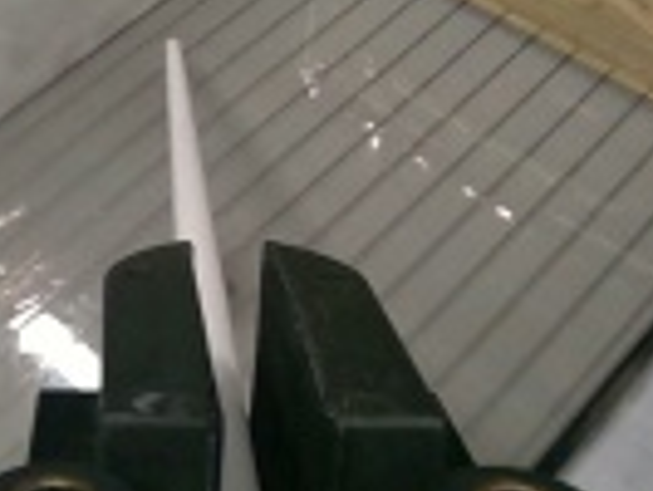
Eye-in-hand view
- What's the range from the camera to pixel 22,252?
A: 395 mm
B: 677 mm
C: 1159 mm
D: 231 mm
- D: 231 mm
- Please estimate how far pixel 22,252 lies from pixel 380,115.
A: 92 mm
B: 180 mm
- A: 92 mm
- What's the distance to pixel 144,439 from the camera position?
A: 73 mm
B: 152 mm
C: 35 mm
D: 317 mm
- A: 73 mm
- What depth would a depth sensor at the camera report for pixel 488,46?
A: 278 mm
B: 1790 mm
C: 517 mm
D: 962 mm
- A: 278 mm
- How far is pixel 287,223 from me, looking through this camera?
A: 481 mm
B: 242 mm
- B: 242 mm
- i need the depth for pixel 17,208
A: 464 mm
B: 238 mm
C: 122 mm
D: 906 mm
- B: 238 mm
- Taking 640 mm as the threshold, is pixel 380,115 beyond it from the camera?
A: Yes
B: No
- B: No
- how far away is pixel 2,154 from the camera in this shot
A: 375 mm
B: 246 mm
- B: 246 mm
